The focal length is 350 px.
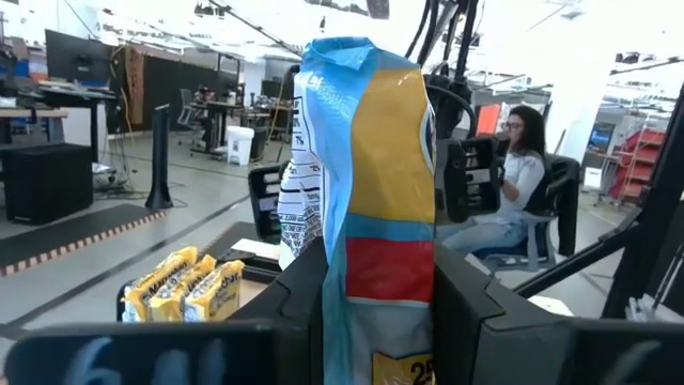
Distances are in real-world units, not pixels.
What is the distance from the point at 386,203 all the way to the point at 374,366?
0.04 m

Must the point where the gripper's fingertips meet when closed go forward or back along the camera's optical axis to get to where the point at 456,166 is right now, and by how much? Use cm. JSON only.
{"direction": "forward", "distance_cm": 14.1}

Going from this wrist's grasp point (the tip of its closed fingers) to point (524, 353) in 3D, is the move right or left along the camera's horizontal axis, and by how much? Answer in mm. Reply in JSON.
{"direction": "right", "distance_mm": 18}

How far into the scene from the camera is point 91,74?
13.021 feet

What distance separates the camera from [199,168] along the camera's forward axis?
208.99 inches

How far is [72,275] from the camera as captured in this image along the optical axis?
7.279 ft

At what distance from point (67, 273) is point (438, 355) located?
2.84 metres

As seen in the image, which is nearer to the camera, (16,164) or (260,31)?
(16,164)

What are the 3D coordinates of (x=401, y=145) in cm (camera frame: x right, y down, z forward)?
(1.4, -1.2, 8.5)

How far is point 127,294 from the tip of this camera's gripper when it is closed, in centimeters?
41.4

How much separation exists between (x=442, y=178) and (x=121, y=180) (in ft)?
15.35

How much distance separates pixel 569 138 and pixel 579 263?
204.65 inches

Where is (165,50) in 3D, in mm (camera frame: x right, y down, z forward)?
(-2826, -2280, 5409)

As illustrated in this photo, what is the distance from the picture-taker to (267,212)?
0.879ft

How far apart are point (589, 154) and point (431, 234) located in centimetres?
625.1

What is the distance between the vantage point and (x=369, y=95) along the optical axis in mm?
85

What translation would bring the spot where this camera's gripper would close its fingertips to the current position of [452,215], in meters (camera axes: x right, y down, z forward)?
(0.069, -0.005, 0.142)

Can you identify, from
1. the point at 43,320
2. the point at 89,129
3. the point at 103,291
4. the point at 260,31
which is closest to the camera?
the point at 43,320

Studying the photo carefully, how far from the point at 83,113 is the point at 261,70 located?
2771mm

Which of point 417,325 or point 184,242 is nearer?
point 417,325

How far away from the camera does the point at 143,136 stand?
565.9cm

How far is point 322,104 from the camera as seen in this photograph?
0.09 meters

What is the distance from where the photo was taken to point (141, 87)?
5002 millimetres

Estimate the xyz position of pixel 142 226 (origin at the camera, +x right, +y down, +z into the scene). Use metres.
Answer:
(-1.838, 0.279, 3.133)

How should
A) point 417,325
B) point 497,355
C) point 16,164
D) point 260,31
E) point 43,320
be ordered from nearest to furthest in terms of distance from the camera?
point 497,355, point 417,325, point 43,320, point 16,164, point 260,31

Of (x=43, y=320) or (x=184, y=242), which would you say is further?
(x=184, y=242)

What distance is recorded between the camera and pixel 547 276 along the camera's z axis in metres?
0.60
